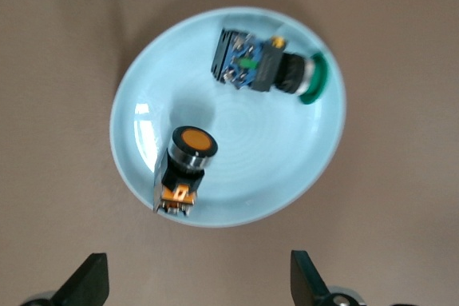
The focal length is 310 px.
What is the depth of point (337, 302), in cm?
10.3
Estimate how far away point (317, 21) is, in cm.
23.3
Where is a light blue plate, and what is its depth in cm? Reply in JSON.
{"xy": [298, 162], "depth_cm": 28.8}
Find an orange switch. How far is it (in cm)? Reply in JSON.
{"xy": [183, 165], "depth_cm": 22.2}
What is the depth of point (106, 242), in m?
0.29
